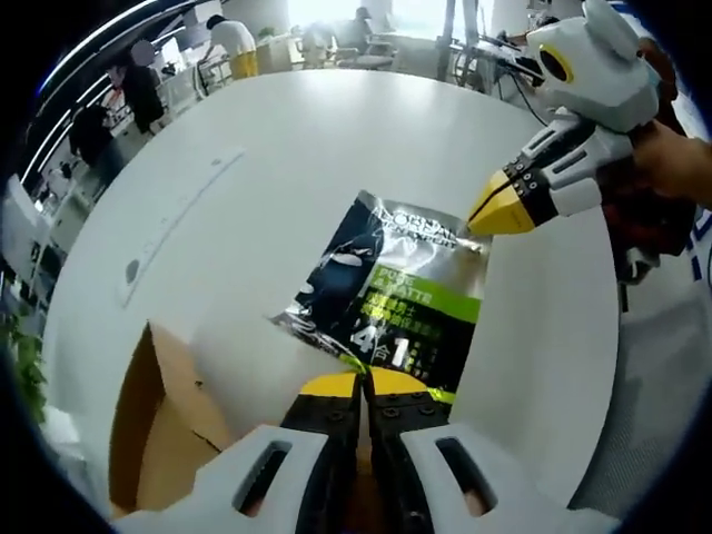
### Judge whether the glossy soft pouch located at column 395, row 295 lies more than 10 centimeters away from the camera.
Yes.

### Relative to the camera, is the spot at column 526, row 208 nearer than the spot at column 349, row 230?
Yes.

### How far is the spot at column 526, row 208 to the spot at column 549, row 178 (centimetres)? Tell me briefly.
roughly 2.5 centimeters

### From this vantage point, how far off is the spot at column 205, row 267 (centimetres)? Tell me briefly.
Around 20.3 centimeters.

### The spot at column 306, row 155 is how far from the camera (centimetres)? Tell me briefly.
27.7 centimeters from the camera.

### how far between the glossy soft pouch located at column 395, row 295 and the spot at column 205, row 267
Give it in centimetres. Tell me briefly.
Looks like 19.3 centimeters.

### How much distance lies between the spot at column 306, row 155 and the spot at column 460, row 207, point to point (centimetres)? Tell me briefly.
roughly 20.0 centimeters

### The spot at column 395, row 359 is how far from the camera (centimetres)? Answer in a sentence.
Its depth is about 12.9 centimeters.

